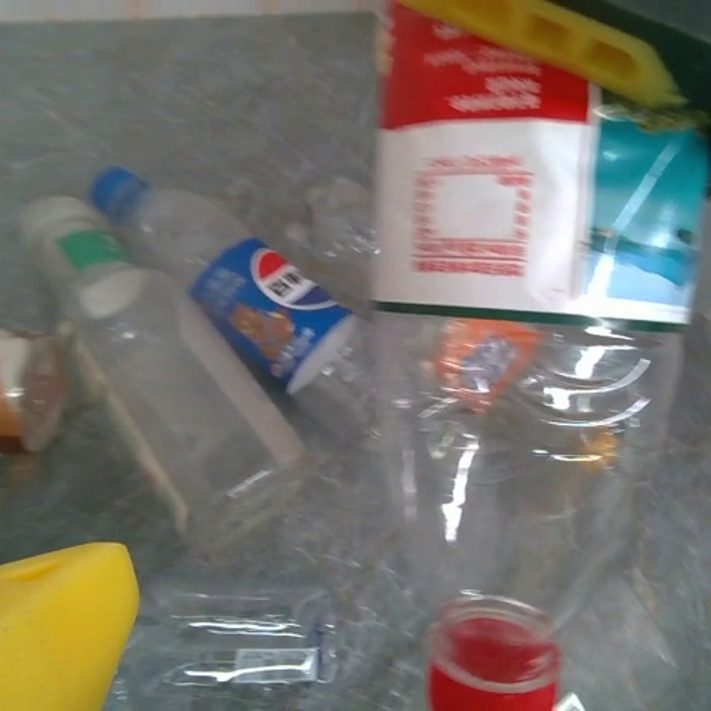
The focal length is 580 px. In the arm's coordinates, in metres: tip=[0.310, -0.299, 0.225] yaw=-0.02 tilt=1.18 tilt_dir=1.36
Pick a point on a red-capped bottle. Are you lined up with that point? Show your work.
Red-capped bottle: at (528, 222)
Where the gripper would land if it went straight down: below the image
Gap right in the image ≈ 0.006 m
Gap up in the image ≈ 0.053 m
Image right, in the arm's axes = (cos(yaw), sin(yaw)) = (cos(-0.02), sin(-0.02)) = (1.000, -0.020)
Image up, in the arm's axes = (-sin(yaw), cos(yaw)) = (0.020, 1.000)
Move = gap right * image right + gap up * image up = 0.006 * (1.000, -0.020) + 0.053 * (0.020, 1.000) = (0.007, 0.053) m
New position = tip + move = (0.310, -0.299) + (0.007, 0.053) = (0.317, -0.246) m
Distance to move = sqrt(0.007^2 + 0.053^2) = 0.053 m
Lined up (within 0.02 m)? 0.053 >= 0.02, so no
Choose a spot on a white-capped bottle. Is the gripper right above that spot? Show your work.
White-capped bottle: at (128, 371)
Where the gripper would land if it went straight down: below the image
Gap right in the image ≈ -0.078 m
Gap up in the image ≈ 0.126 m
Image right, in the arm's axes = (cos(yaw), sin(yaw)) = (cos(-0.02), sin(-0.02)) = (1.000, -0.020)
Image up, in the arm's axes = (-sin(yaw), cos(yaw)) = (0.020, 1.000)
Move = gap right * image right + gap up * image up = -0.078 * (1.000, -0.020) + 0.126 * (0.020, 1.000) = (-0.075, 0.128) m
New position = tip + move = (0.310, -0.299) + (-0.075, 0.128) = (0.235, -0.171) m
Distance to move = sqrt((-0.075)^2 + 0.128^2) = 0.148 m
Lined up (within 0.02 m)? 0.148 >= 0.02, so no
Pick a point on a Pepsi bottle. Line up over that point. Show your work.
Pepsi bottle: at (268, 319)
Where the gripper would land if it went straight down: below the image
Gap right in the image ≈ -0.023 m
Gap up in the image ≈ 0.183 m
Image right, in the arm's axes = (cos(yaw), sin(yaw)) = (cos(-0.02), sin(-0.02)) = (1.000, -0.020)
Image up, in the arm's axes = (-sin(yaw), cos(yaw)) = (0.020, 1.000)
Move = gap right * image right + gap up * image up = -0.023 * (1.000, -0.020) + 0.183 * (0.020, 1.000) = (-0.019, 0.183) m
New position = tip + move = (0.310, -0.299) + (-0.019, 0.183) = (0.291, -0.116) m
Distance to move = sqrt((-0.019)^2 + 0.183^2) = 0.184 m
Already lined up (within 0.02 m)? 0.184 >= 0.02, so no
